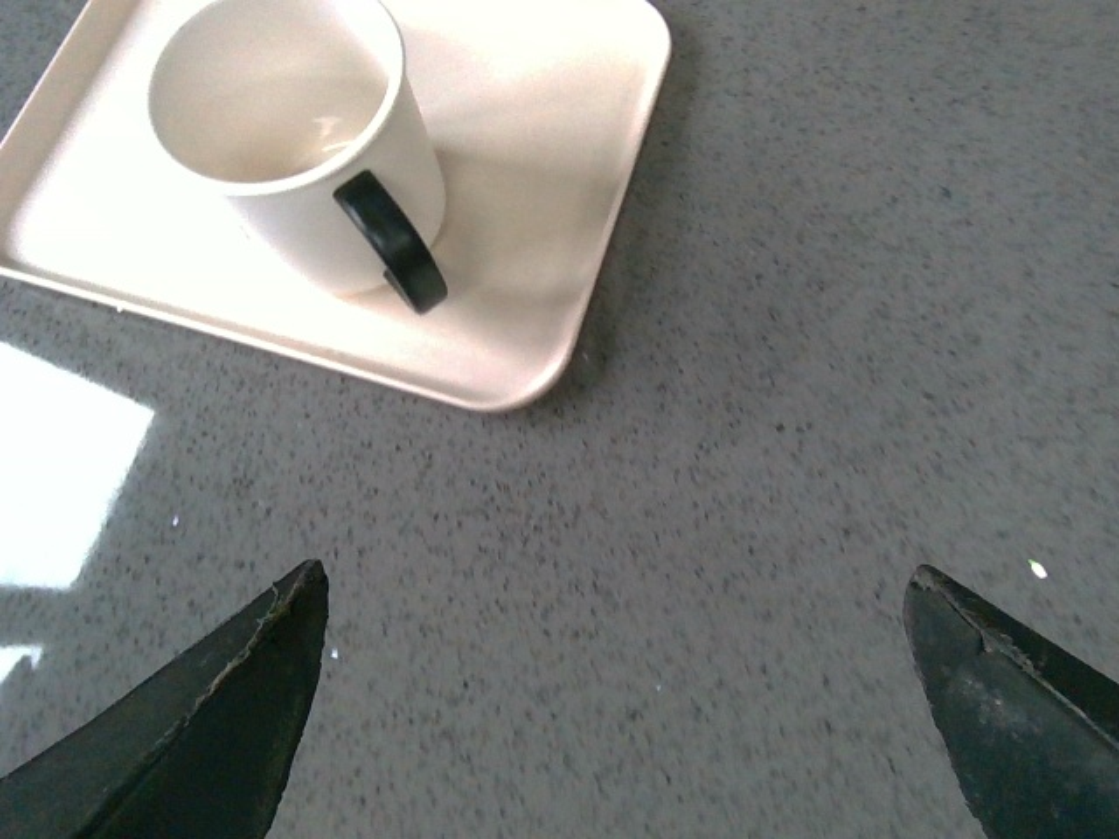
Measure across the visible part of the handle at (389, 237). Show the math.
True size ≈ 5.2 cm
Edge pixels: (353, 179), (432, 305)
Size in pixels = √((432 - 353)² + (305 - 179)²) = 149 px
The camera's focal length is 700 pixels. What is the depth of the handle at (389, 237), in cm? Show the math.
Depth = focal length · true size / size in pixels = 700 · 5.2 / 149 = 24.4 cm
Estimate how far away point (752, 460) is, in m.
0.28
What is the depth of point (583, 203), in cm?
31.7
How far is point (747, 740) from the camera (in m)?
0.25
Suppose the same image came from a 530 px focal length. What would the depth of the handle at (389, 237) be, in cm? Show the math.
Depth = focal length · true size / size in pixels = 530 · 5.2 / 149 = 18.5 cm
